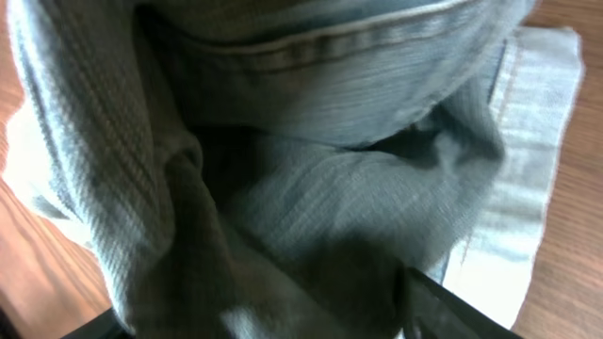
Would point (573,45) be farther from the viewpoint than point (392,318)? (yes/no)
Yes.
Find the depth of point (29,291). I need it in cm.
37.2
Point (538,164): less than 21 cm from camera? (yes/no)
Yes.
I want to know how far point (515,120) is from the camera. I need it in cm.
15.7
Compute the depth of point (593,134) in camera coordinates. I need it in cm.
15.1
Work out how far point (392,318) is from point (573,45). I need it in cm.
16.8
